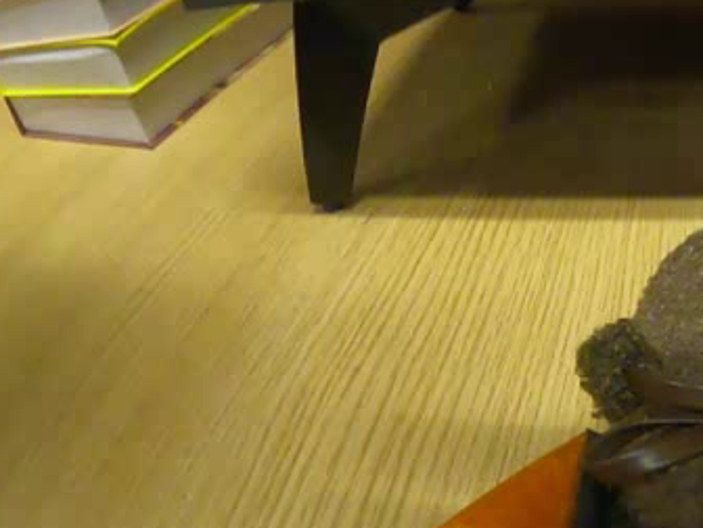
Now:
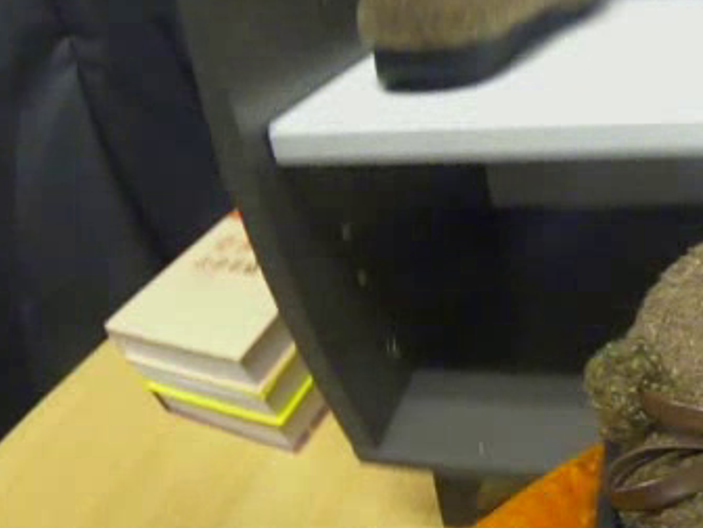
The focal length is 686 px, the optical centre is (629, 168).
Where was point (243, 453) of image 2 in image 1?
[94, 156]
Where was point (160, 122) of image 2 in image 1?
out of view
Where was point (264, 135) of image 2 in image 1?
out of view
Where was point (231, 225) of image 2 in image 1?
out of view
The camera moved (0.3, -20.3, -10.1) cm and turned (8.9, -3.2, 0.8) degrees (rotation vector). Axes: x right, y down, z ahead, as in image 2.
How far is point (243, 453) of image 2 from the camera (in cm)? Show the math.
Match in image 1: (94, 156)
Lens distortion: too large to triangulate
Depth by eye: about 41.5 cm
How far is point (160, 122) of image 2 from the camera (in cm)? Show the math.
Match in image 1: out of view, so can't triangulate
Depth by eye: about 76.0 cm
